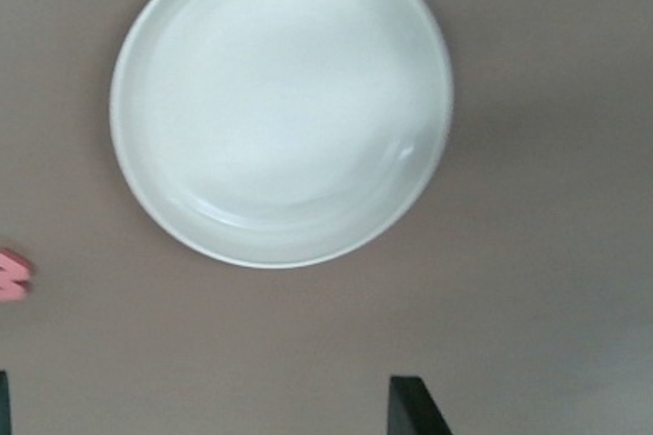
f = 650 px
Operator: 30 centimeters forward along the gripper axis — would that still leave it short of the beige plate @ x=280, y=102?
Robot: No
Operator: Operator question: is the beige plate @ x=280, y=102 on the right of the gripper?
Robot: Yes
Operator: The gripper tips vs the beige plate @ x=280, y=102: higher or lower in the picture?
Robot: Lower
